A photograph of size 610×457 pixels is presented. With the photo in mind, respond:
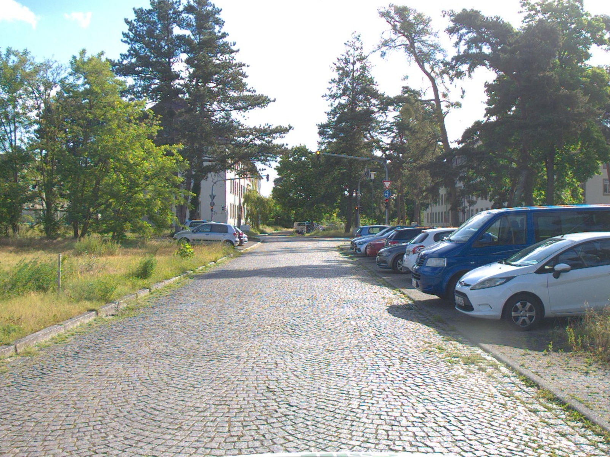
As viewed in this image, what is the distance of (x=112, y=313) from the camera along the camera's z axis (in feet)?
37.9

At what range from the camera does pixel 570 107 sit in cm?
3583

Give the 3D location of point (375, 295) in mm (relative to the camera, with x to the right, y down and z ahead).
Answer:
(1588, 1434, 13774)

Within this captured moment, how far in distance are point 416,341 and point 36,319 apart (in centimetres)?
569

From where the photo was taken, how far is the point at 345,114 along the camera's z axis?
77.9 metres

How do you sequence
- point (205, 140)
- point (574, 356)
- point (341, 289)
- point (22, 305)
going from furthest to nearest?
point (205, 140) → point (341, 289) → point (22, 305) → point (574, 356)

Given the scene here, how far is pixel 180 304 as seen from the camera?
12329 millimetres

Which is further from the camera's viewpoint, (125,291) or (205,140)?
(205,140)

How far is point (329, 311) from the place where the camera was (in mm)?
11096

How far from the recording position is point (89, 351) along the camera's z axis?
764 centimetres

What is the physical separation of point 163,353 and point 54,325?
2.81 metres

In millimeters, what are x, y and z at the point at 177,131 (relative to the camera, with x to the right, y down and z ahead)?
(-10660, -7763, 51735)

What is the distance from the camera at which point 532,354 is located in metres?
7.75

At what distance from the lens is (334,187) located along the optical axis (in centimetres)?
7623

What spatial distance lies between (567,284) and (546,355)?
2.34m

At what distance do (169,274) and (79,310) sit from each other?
6694 millimetres

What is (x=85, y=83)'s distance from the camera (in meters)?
33.4

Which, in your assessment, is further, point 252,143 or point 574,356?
point 252,143

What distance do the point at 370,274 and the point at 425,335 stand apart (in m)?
11.0

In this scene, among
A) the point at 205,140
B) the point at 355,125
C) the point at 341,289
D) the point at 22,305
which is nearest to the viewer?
the point at 22,305

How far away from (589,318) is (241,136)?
1968 inches

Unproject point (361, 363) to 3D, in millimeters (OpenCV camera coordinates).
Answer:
(639, 1448, 6920)

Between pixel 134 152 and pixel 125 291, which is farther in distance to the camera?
pixel 134 152
